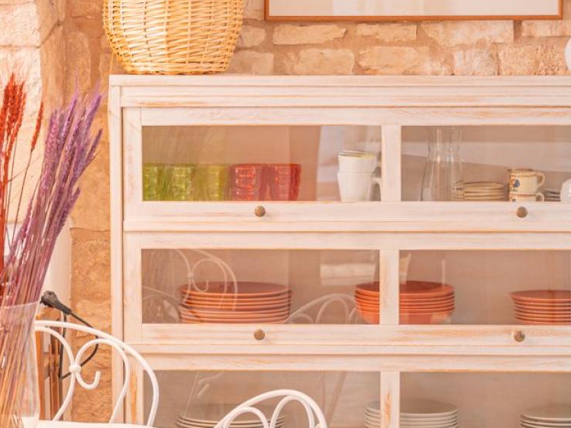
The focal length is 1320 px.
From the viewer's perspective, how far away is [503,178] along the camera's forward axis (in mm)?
3558

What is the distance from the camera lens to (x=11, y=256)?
91.1 inches

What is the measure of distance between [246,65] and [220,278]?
0.69 metres

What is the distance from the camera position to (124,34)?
358 centimetres

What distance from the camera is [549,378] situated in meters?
3.58

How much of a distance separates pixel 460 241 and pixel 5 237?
1542 mm

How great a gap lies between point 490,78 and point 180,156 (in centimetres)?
86

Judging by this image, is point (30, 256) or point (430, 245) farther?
point (430, 245)

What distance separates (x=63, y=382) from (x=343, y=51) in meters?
1.28

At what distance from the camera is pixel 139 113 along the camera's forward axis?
3567 millimetres

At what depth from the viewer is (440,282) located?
3573 millimetres

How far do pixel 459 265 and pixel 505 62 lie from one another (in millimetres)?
678

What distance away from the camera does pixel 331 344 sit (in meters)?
3.57

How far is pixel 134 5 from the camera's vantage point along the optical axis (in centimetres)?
355

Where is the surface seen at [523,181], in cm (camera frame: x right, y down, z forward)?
(64, -9, 354)

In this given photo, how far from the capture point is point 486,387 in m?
3.62

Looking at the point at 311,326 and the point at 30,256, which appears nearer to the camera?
the point at 30,256

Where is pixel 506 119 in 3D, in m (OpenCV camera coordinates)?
(0.60, -0.26, 3.54)

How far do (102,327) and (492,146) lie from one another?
1285 mm

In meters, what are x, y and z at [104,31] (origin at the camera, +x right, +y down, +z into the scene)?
(-0.52, -0.53, 3.87)

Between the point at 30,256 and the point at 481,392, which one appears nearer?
the point at 30,256
